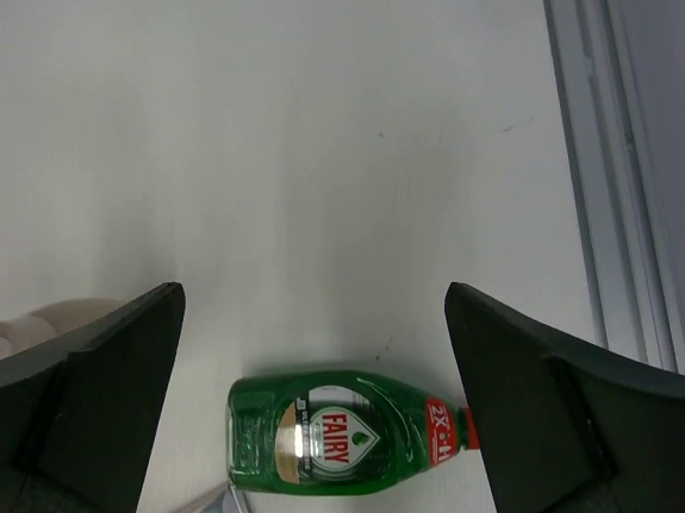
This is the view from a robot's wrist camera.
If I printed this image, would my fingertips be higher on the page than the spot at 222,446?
yes
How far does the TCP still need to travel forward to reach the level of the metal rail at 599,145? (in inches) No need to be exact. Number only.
10
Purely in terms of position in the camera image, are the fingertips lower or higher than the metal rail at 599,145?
lower
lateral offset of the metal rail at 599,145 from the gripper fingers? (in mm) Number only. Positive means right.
+254
